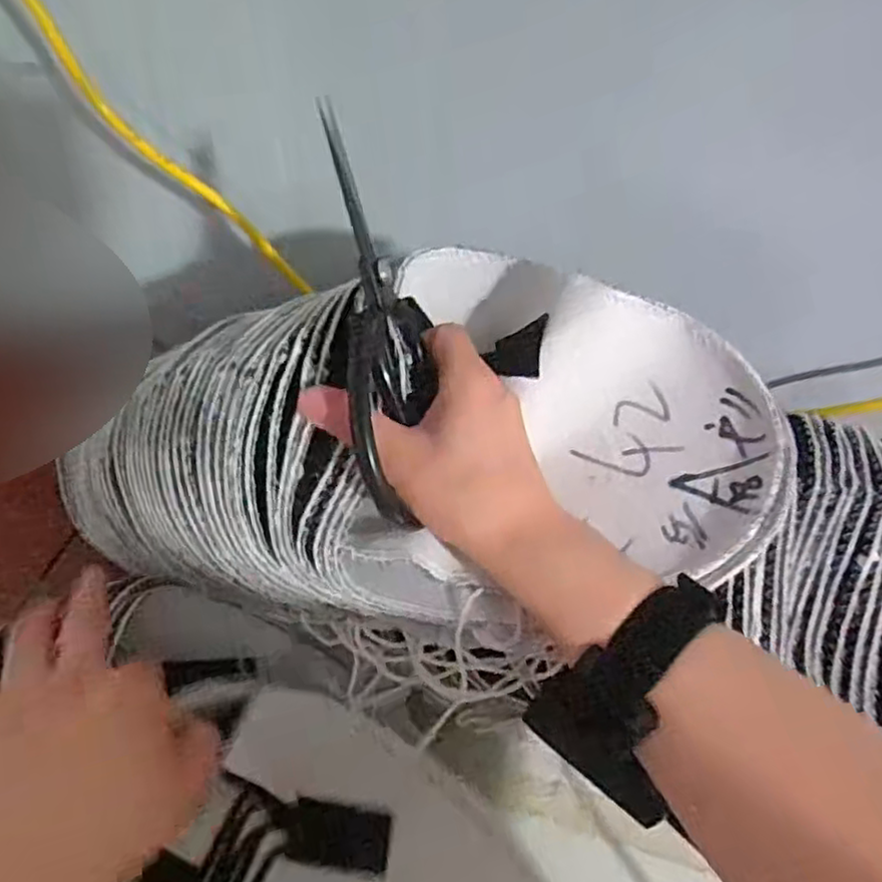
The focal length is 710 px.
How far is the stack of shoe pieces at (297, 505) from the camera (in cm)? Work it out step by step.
Edge pixels: (59, 459), (785, 459)
Actual size across the line of sight: about 41.3 cm
Size in the image = 785 - 59 = 726 px
Depth = focal length * actual size / size in the image = 710 * 41.3 / 726 = 40.4 cm
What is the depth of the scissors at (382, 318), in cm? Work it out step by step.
Edge pixels: (334, 113), (374, 502)
Actual size across the line of sight: about 18.6 cm
Size in the image = sqrt((374 - 334)^2 + (502 - 113)^2) = 391 px
Depth = focal length * actual size / size in the image = 710 * 18.6 / 391 = 33.8 cm
